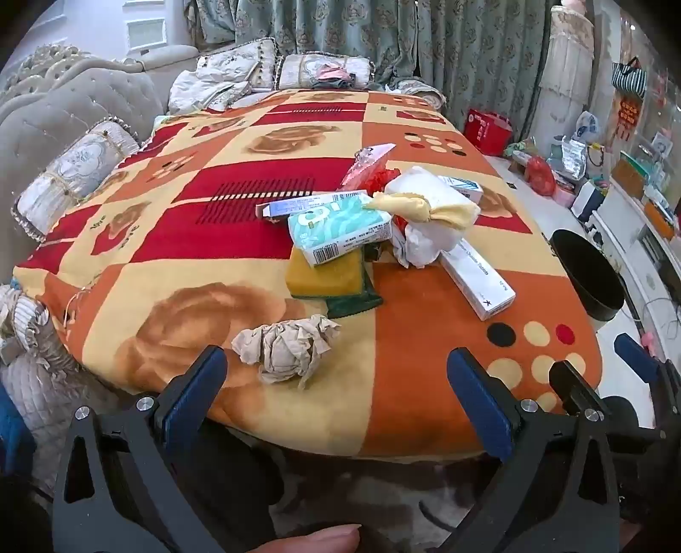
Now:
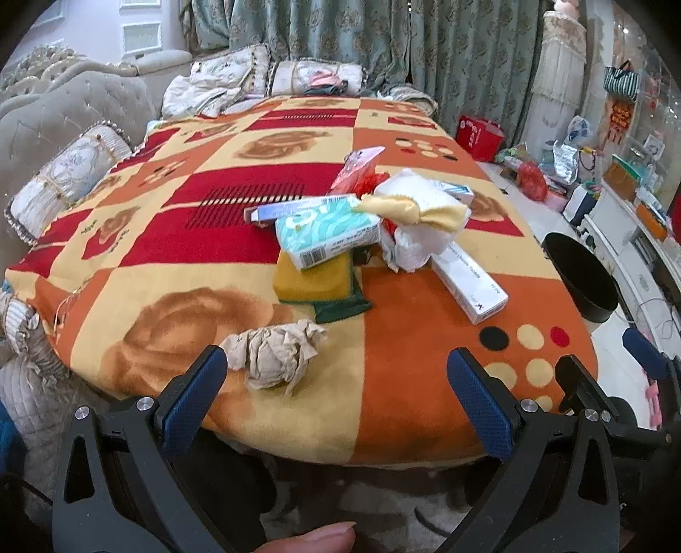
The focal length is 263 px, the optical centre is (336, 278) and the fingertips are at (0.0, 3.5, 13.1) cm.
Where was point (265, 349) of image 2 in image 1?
[279, 344]
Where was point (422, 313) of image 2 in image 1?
[431, 309]
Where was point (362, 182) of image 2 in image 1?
[373, 177]
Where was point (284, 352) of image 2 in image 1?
[298, 346]
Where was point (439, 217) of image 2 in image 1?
[449, 214]
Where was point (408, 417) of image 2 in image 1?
[416, 412]
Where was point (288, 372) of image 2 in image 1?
[301, 366]
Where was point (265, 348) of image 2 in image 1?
[279, 343]
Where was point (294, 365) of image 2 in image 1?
[307, 359]
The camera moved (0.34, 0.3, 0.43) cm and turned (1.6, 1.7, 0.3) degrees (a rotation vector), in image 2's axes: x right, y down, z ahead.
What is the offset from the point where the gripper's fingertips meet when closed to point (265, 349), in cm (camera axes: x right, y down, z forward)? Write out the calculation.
Match in image 1: (279, 344)
Lens distortion: small
With the camera's turn undone = (279, 344) rotated by (-1.6, -1.7, -0.3) degrees = (271, 353)
Disparity in x = 271 - 265 = 6 px, too small to triangulate
Depth by eye ~ 17.1 cm
Right of the camera ~ -4.9 cm
Down from the camera ~ 4.9 cm
Offset = (right, down, depth) - fingertips = (-4.9, 4.9, 17.1) - (0.0, 3.5, 13.1) = (-4.9, 1.4, 4.0) cm
Between the fingers? no
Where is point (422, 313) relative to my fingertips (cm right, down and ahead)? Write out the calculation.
Match in image 1: (431, 309)
Lens distortion: small
With the camera's turn undone = (431, 309) rotated by (-1.6, -1.7, -0.3) degrees = (423, 316)
Disparity in y = 316 - 313 = 3 px, too small to triangulate
Depth by eye ~ 23.7 cm
Right of the camera ~ 8.0 cm
Down from the camera ~ 3.3 cm
Offset = (right, down, depth) - fingertips = (8.0, 3.3, 23.7) - (0.0, 3.5, 13.1) = (8.0, -0.2, 10.6) cm
Between the fingers? no
